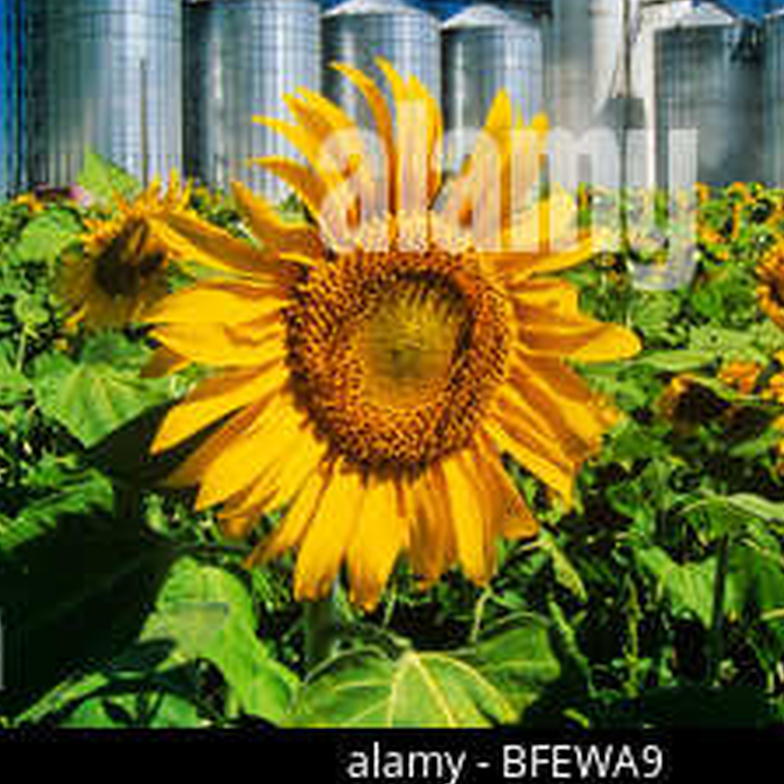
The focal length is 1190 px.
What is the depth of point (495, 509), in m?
0.78
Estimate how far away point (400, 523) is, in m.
0.78
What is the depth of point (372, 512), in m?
0.78
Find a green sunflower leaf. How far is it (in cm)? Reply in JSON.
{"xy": [435, 684], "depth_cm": 71.0}
